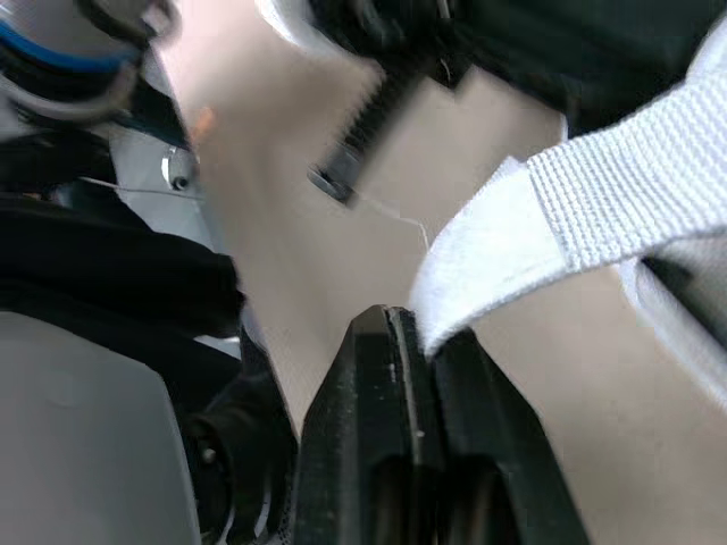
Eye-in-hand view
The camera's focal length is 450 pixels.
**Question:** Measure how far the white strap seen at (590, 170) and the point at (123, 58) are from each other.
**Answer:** About 8.0in apart.

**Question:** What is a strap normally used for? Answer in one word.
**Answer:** Fastening

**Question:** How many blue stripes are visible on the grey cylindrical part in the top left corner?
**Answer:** One

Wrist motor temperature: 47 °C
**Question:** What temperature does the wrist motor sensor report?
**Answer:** 47 °C

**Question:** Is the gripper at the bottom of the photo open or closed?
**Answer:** Closed

